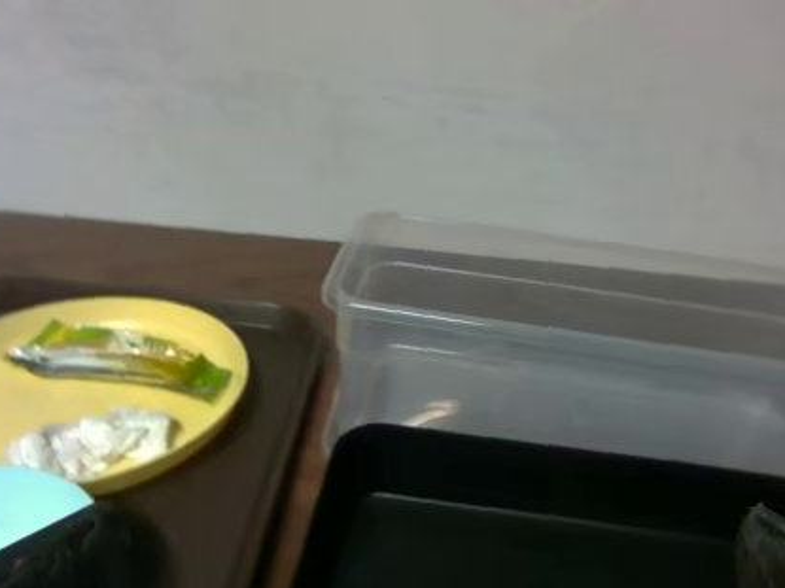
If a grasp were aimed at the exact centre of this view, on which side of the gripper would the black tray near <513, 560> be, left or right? right
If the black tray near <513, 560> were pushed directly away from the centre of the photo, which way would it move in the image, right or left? right
